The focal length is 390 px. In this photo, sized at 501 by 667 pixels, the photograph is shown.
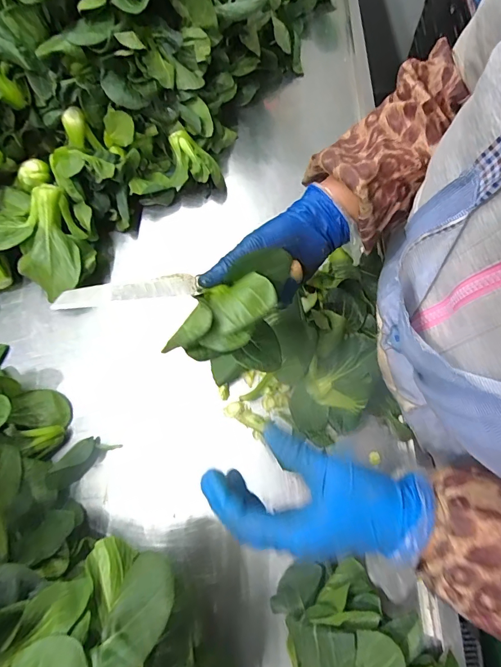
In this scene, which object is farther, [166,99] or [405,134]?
[166,99]

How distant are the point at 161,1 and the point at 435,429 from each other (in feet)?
1.947

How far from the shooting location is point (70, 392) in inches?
18.73

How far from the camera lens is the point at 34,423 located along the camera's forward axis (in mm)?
450

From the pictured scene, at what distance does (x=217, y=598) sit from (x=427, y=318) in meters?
0.337

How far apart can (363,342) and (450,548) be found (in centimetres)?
22.2

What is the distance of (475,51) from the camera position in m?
0.263

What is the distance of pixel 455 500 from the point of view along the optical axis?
0.795 feet

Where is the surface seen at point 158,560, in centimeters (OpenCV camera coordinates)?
(-5.9, 15.6, 29.3)

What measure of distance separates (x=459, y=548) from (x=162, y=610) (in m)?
0.190

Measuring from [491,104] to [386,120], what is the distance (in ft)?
0.543

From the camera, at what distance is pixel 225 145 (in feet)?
1.781

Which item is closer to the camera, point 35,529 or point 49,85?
point 35,529

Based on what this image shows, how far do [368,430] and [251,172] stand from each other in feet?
1.272

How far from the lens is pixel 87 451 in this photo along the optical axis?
431 mm

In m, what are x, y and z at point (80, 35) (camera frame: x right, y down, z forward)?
(-0.181, -0.332, 0.432)

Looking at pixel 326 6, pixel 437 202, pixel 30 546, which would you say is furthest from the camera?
pixel 326 6

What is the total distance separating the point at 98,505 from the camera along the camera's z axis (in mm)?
436

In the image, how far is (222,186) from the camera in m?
0.515

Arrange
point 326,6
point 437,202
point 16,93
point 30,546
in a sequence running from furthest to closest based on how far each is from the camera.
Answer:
point 326,6, point 16,93, point 30,546, point 437,202

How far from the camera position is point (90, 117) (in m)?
0.485

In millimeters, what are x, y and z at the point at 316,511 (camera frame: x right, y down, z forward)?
(44, 108, 242)

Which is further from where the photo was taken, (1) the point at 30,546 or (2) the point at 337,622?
(1) the point at 30,546
